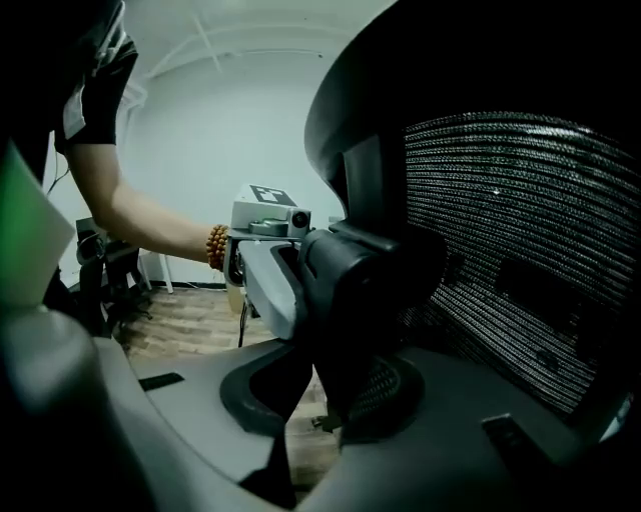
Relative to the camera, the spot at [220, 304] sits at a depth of 1.7 metres.
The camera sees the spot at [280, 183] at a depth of 1.7 metres.
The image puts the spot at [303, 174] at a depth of 1.7 metres.
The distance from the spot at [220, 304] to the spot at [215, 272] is 0.5 metres.
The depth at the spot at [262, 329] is 1.4 metres.
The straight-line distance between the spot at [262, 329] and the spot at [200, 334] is 0.6 metres.
